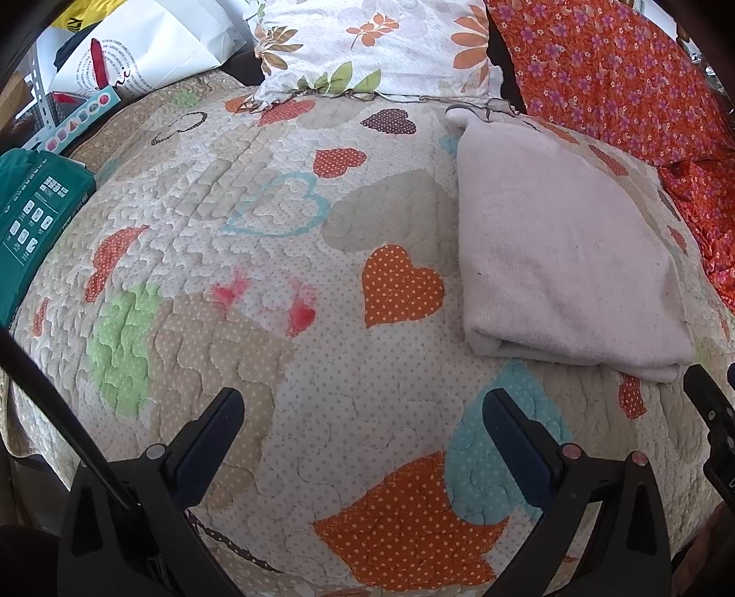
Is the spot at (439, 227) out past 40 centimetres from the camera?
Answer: No
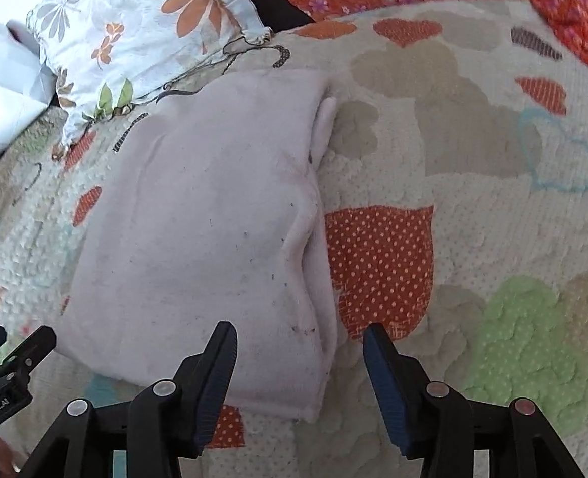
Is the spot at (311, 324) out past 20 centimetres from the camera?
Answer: No
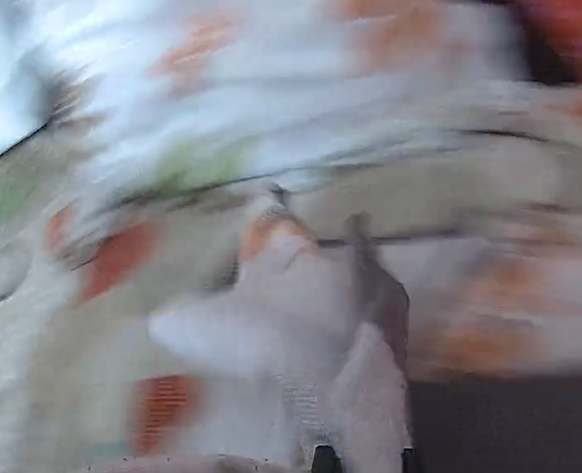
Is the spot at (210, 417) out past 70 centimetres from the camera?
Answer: No
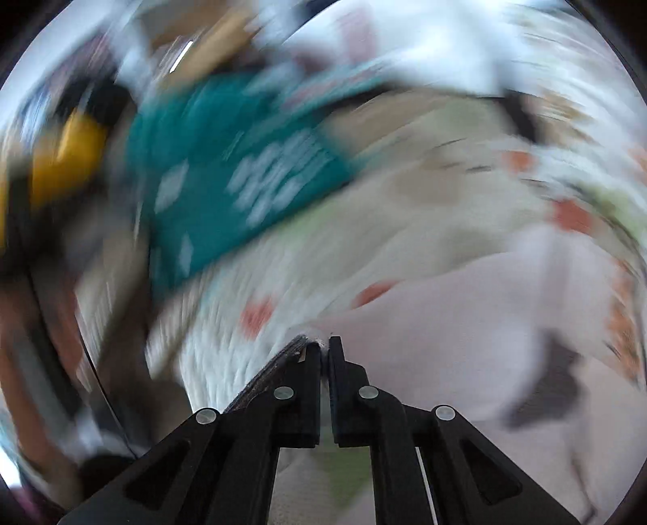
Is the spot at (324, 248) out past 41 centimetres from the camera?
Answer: No
